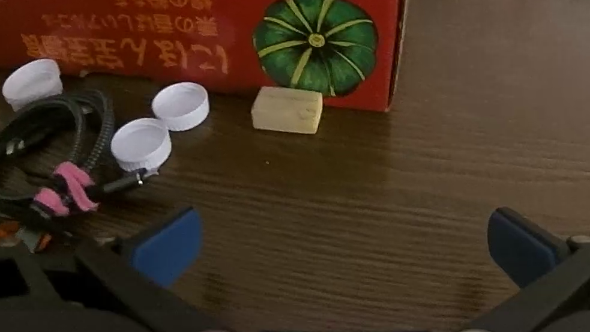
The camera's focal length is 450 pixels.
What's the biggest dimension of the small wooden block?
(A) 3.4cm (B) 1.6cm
(A)
